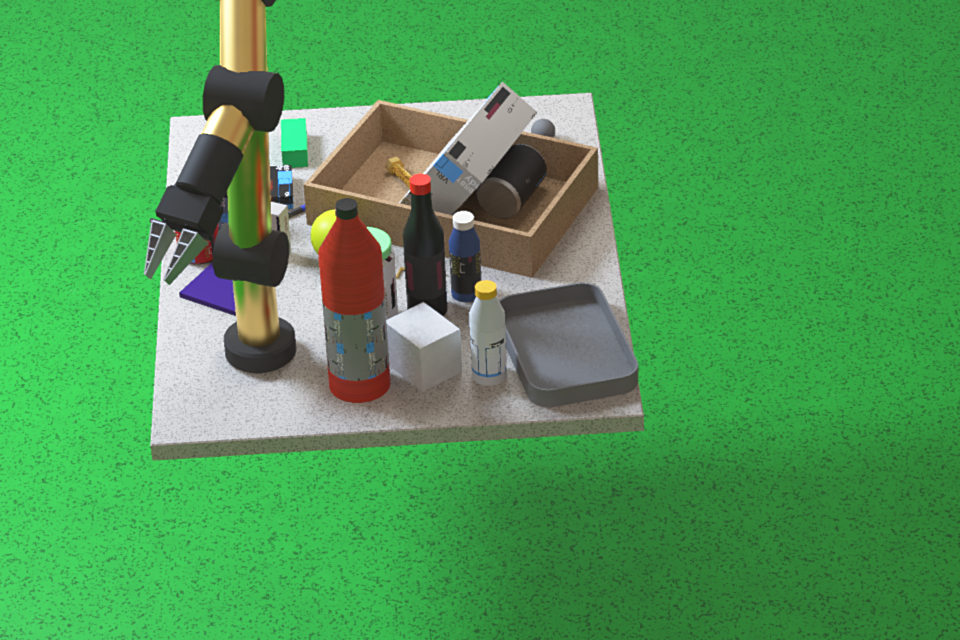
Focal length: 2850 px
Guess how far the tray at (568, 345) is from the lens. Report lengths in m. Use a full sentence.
The distance between the lens and the tray at (568, 345) is 4.14 metres.
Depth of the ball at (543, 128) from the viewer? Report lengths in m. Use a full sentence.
Along the camera's viewing axis, the ball at (543, 128) is 4.55 metres out.
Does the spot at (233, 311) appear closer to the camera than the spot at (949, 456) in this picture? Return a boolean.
True
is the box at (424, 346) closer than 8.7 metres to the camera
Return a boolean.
True
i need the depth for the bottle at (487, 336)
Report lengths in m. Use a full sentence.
The camera is separated from the bottle at (487, 336) by 4.02 metres.
